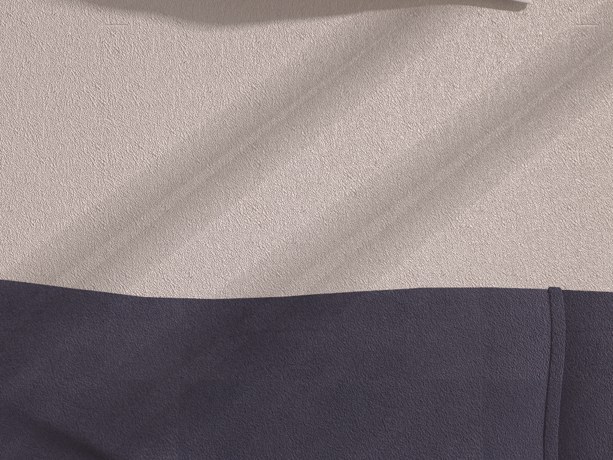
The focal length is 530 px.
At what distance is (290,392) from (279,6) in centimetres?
65

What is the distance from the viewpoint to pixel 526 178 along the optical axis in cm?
90

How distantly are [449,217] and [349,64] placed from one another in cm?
31

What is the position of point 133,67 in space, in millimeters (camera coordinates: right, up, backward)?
(-293, 275, -901)

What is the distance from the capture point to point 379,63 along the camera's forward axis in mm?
902

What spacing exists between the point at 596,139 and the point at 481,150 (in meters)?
0.20

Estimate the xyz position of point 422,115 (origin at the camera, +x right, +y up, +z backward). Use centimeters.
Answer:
(20, 19, -90)

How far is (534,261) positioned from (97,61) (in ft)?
2.68

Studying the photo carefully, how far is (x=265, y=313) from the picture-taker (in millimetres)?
894

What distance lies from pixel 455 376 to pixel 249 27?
2.23ft

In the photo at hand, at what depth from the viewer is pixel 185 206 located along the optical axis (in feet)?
2.96

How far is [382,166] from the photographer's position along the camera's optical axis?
90cm

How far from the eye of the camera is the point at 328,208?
901 mm

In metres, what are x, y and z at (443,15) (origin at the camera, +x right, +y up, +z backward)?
(0.23, 0.36, -0.90)

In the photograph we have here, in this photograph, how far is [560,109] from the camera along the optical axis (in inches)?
35.5

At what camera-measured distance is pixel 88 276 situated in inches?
35.5

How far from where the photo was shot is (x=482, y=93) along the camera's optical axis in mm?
902

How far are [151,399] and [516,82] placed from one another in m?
0.81
